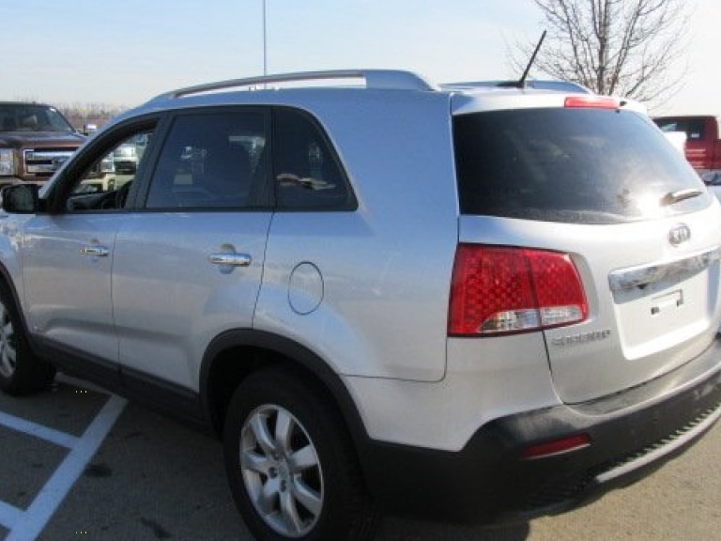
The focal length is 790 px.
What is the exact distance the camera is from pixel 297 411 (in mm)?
2834

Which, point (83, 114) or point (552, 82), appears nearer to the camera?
point (552, 82)

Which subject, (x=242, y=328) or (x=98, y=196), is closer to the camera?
(x=242, y=328)

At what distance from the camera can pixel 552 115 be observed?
2860 millimetres

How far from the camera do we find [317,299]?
9.01 feet

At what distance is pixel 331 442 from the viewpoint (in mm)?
2731

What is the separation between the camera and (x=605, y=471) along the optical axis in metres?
2.61

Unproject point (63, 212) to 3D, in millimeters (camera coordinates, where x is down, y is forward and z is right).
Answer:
(-311, 4292, -1602)

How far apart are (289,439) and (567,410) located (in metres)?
1.05

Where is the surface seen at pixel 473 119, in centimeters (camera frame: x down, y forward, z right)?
(-51, 267, 38)

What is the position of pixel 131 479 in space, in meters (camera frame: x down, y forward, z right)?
(1.02, 3.85, -1.11)

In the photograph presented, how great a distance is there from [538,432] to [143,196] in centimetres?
224

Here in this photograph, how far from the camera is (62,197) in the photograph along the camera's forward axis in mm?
4281

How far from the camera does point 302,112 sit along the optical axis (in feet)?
10.1

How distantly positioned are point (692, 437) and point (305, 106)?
192 cm

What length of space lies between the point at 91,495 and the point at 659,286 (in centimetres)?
266

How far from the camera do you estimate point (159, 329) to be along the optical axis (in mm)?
3516

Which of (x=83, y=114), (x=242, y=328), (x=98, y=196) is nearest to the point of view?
(x=242, y=328)

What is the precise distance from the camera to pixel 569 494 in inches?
101

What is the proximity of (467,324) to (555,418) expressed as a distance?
0.41 meters

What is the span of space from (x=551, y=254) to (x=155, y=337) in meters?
1.91

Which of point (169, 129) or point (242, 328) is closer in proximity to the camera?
point (242, 328)

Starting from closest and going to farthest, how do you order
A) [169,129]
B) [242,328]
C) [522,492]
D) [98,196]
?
[522,492], [242,328], [169,129], [98,196]
